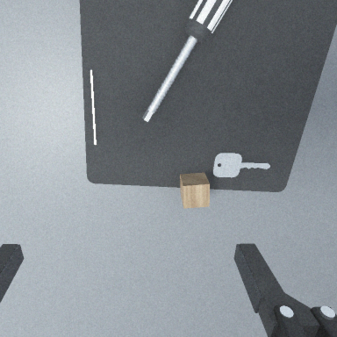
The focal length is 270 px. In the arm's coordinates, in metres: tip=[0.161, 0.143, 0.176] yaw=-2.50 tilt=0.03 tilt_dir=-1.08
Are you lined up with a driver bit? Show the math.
Driver bit: pixel (93, 106)
Where the gripper would land: (136, 149)
Error right in the picture ~ -0.038 m
Error up in the picture ~ 0.044 m
Picture right, in the arm's axes = (cos(yaw), sin(yaw)) = (cos(-2.50), sin(-2.50)) = (-0.801, -0.598)
Picture up, in the arm's axes = (-sin(yaw), cos(yaw)) = (0.598, -0.801)
Move = error right * picture right + error up * picture up = -0.038 * (-0.801, -0.598) + 0.044 * (0.598, -0.801) = (0.057, -0.013) m
Goal = tip + move = (0.161, 0.143) + (0.057, -0.013) = (0.218, 0.130) m
Length of the move = sqrt(0.057**2 + (-0.013)**2) = 0.058 m
Lined up (within 0.02 m)? 0.058 >= 0.02, so no
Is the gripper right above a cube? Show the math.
Cube: pixel (195, 190)
Where the gripper would land: (136, 149)
Error right in the picture ~ 0.057 m
Error up in the picture ~ -0.034 m
Picture right, in the arm's axes = (cos(yaw), sin(yaw)) = (cos(-2.50), sin(-2.50)) = (-0.801, -0.598)
Picture up, in the arm's axes = (-sin(yaw), cos(yaw)) = (0.598, -0.801)
Move = error right * picture right + error up * picture up = 0.057 * (-0.801, -0.598) + (-0.034) * (0.598, -0.801) = (-0.066, -0.007) m
Goal = tip + move = (0.161, 0.143) + (-0.066, -0.007) = (0.095, 0.136) m
Length of the move = sqrt((-0.066)**2 + (-0.007)**2) = 0.066 m
Lined up (within 0.02 m)? 0.066 >= 0.02, so no
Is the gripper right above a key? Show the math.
Key: pixel (233, 164)
Where the gripper would land: (136, 149)
Error right in the picture ~ 0.097 m
Error up in the picture ~ -0.015 m
Picture right, in the arm's axes = (cos(yaw), sin(yaw)) = (cos(-2.50), sin(-2.50)) = (-0.801, -0.598)
Picture up, in the arm's axes = (-sin(yaw), cos(yaw)) = (0.598, -0.801)
Move = error right * picture right + error up * picture up = 0.097 * (-0.801, -0.598) + (-0.015) * (0.598, -0.801) = (-0.087, -0.046) m
Goal = tip + move = (0.161, 0.143) + (-0.087, -0.046) = (0.074, 0.097) m
Length of the move = sqrt((-0.087)**2 + (-0.046)**2) = 0.098 m
Lined up (within 0.02 m)? 0.098 >= 0.02, so no
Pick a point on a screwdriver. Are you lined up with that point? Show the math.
Screwdriver: pixel (197, 32)
Where the gripper would land: (136, 149)
Error right in the picture ~ 0.050 m
Error up in the picture ~ 0.104 m
Picture right, in the arm's axes = (cos(yaw), sin(yaw)) = (cos(-2.50), sin(-2.50)) = (-0.801, -0.598)
Picture up, in the arm's axes = (-sin(yaw), cos(yaw)) = (0.598, -0.801)
Move = error right * picture right + error up * picture up = 0.050 * (-0.801, -0.598) + 0.104 * (0.598, -0.801) = (0.022, -0.113) m
Goal = tip + move = (0.161, 0.143) + (0.022, -0.113) = (0.183, 0.030) m
Length of the move = sqrt(0.022**2 + (-0.113)**2) = 0.115 m
Lined up (within 0.02 m)? 0.115 >= 0.02, so no
